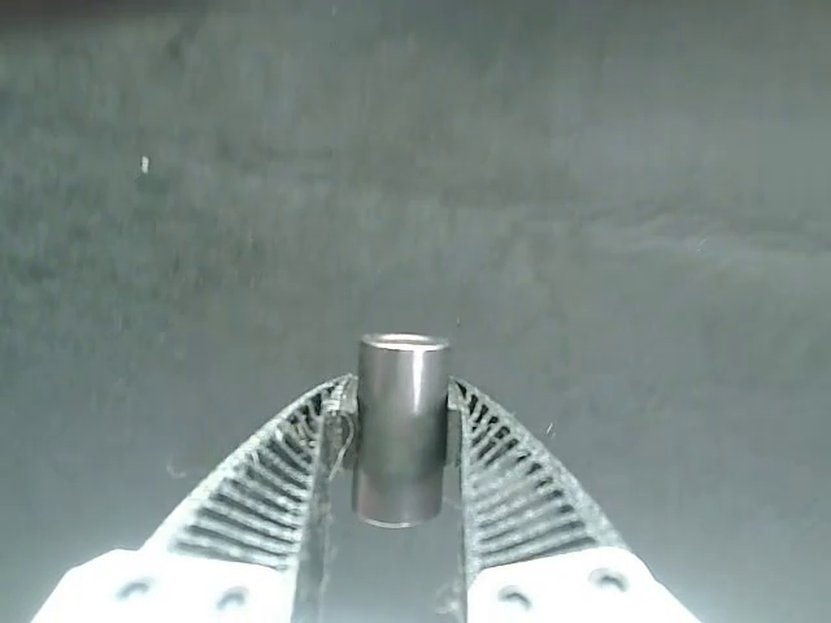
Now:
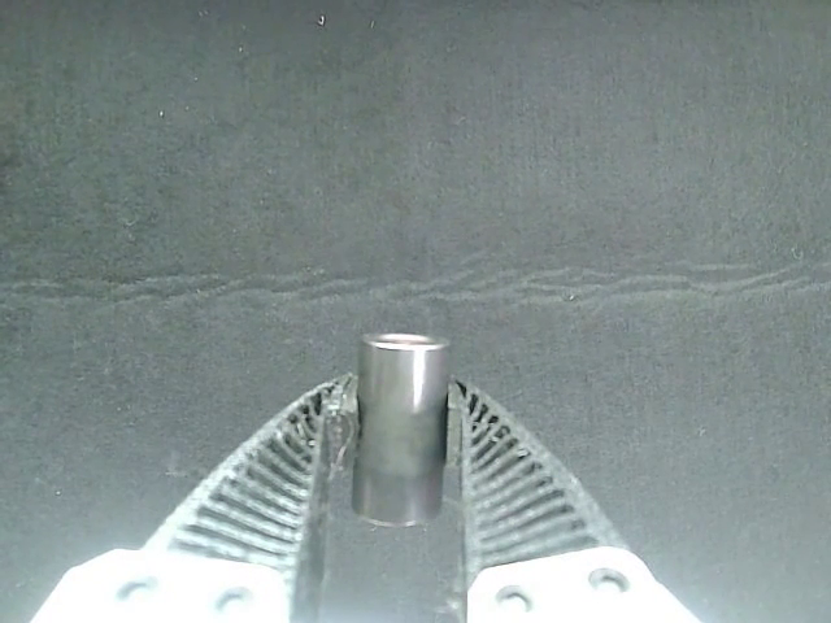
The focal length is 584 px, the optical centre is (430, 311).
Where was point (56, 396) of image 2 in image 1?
[192, 270]
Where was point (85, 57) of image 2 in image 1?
out of view
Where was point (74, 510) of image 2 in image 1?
[191, 384]
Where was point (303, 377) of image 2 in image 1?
[428, 289]
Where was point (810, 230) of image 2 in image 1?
out of view
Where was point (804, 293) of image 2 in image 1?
out of view
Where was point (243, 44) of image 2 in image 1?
out of view
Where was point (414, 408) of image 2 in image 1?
moved
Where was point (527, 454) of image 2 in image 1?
on the gripper
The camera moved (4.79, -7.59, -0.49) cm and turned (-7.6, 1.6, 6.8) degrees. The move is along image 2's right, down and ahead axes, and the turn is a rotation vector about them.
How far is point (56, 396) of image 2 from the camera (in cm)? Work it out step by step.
Same point in image 1: (192, 270)
Lens distortion: small
Corrected for the turn = (192, 270) rotated by (7.6, -1.6, -6.8) degrees = (161, 221)
Parallax in y = 221 − 396 = -175 px
Pixels from centre = 221 − 311 = -90 px
Depth = (focal length × move down − pixels from centre × move ahead) ÷ parallax = (584 × (-7.59) − (-90) × (-0.49)) ÷ (-175) = (-4432.56 − 44.1) ÷ (-175) = -4476.66 ÷ (-175) = 25.6 cm
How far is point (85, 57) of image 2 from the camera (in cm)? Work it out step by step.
Same point in image 1: out of view, so can't triangulate
Depth by eye ≈ 27.0 cm
